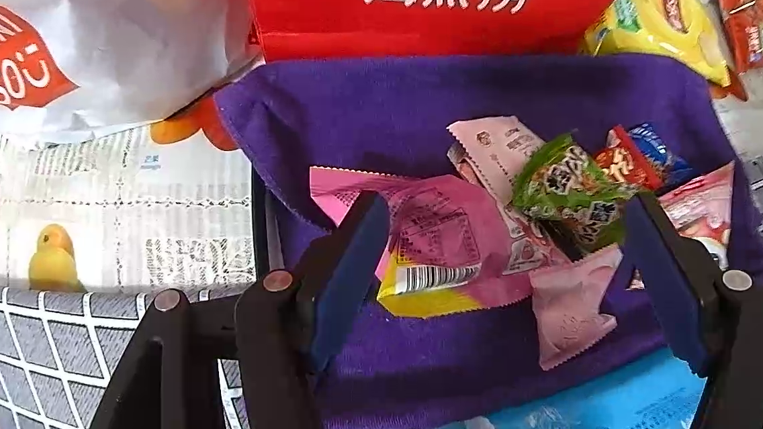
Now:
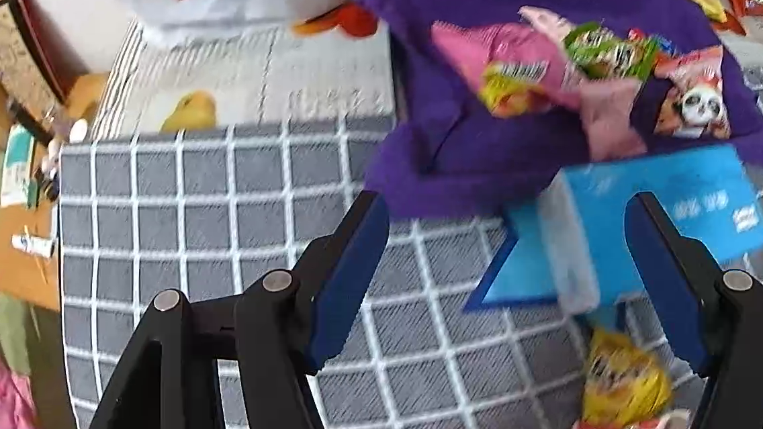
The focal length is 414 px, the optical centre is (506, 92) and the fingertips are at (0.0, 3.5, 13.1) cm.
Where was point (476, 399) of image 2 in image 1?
out of view
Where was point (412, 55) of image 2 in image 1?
[283, 207]
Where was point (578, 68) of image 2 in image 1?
[533, 226]
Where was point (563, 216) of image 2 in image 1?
out of view
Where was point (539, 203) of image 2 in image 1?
[469, 427]
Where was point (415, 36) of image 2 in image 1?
[289, 173]
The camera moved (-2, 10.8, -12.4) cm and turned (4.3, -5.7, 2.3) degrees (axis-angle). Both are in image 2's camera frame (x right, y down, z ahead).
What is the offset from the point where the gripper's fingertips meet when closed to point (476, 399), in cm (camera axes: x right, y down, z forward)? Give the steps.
Match in image 1: out of view, so can't triangulate
Estimated depth: about 19.6 cm
Right of the camera: about -1.8 cm
Down from the camera: about 18.2 cm
Offset = (right, down, depth) - fingertips = (-1.8, 18.2, 19.6) - (0.0, 3.5, 13.1) = (-1.8, 14.7, 6.5) cm
Would the fingertips close on that exact spot? no
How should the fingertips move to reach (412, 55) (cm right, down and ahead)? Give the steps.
Match in image 1: (283, 207)
Lens distortion: significant, but it mostly cancels in the depth
With the camera's turn undone = (283, 207) rotated by (-4.3, 5.7, -2.3) degrees = (334, 243)
Shift in y = 243 - 55 = 188 px
Pixels from centre = 243 - 92 = 151 px
Depth = (focal length * move down - pixels from centre * move ahead) / shift = (414 * 10.8 - 151 * (-12.4)) / 188 = (4471.2 - (-1872.4)) / 188 = 6343.6 / 188 = 33.7 cm
Right of the camera: about -7.8 cm
Down from the camera: about -3.1 cm
Offset = (right, down, depth) - fingertips = (-7.8, -3.1, 33.7) - (0.0, 3.5, 13.1) = (-7.8, -6.6, 20.6) cm
Would the fingertips close on that exact spot? no
